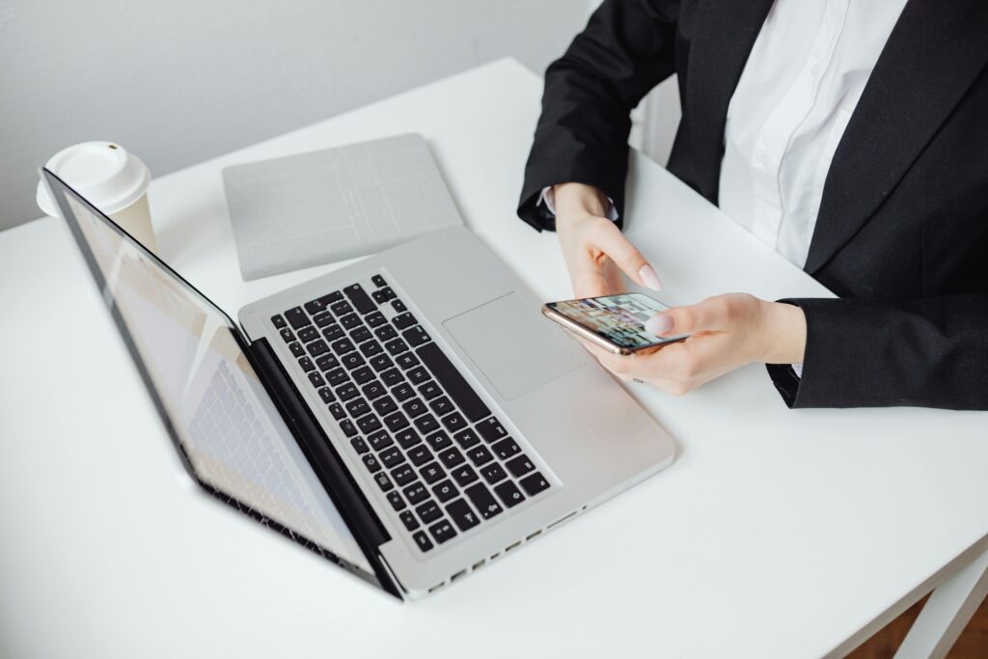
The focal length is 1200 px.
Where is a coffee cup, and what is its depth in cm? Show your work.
Position in the image: (106, 184)
Endpoints: (56, 153), (150, 213)
Apparent size = √((150 − 56)² + (213 − 153)²) = 112 px
True size ≈ 7.7 cm
Depth = focal length × true size / apparent size = 1200 × 7.7 / 112 = 82.5 cm
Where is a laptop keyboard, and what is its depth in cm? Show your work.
Position in the image: (409, 413)
Endpoints: (315, 300), (494, 518)
Apparent size = √((494 − 315)² + (518 − 300)²) = 282 px
True size ≈ 17.7 cm
Depth = focal length × true size / apparent size = 1200 × 17.7 / 282 = 75.3 cm
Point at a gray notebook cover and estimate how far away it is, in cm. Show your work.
Position in the image: (334, 205)
Endpoints: (232, 222), (443, 182)
Apparent size = √((443 − 232)² + (222 − 182)²) = 215 px
True size ≈ 16.5 cm
Depth = focal length × true size / apparent size = 1200 × 16.5 / 215 = 92.1 cm
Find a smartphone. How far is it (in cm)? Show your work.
Position in the image: (612, 321)
Endpoints: (542, 311), (688, 335)
Apparent size = √((688 − 542)² + (335 − 311)²) = 148 px
True size ≈ 8.8 cm
Depth = focal length × true size / apparent size = 1200 × 8.8 / 148 = 71.4 cm
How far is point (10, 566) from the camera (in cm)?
71.6
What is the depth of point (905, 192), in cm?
80.7
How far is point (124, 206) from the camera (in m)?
0.823
